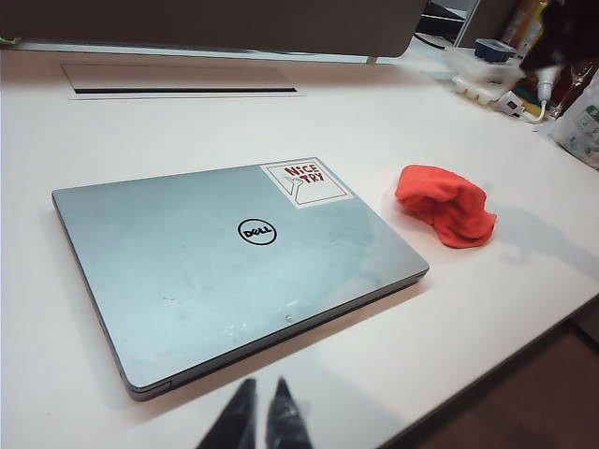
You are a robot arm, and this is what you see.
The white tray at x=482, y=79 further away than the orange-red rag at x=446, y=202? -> yes
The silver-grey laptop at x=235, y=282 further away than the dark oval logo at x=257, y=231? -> no
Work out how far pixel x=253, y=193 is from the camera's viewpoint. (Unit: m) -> 0.490 m
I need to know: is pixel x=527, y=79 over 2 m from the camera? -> no
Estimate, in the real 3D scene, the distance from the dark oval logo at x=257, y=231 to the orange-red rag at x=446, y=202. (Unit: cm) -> 26.1 cm
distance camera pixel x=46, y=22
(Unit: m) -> 0.630 m
